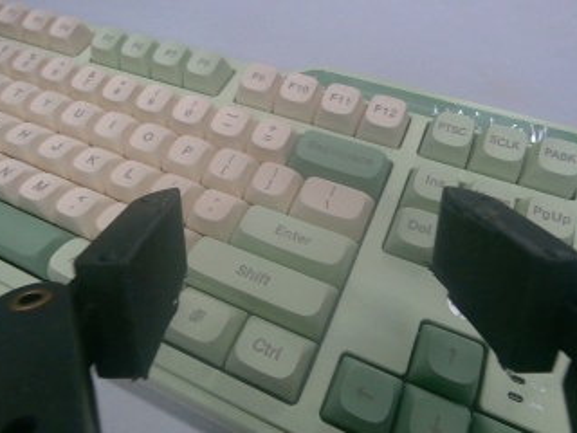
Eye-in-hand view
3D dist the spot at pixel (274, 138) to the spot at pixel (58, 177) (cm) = 8.7
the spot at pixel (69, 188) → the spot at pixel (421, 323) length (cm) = 13.5
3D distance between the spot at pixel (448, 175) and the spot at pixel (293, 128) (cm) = 6.1
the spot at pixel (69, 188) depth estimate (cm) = 14.8
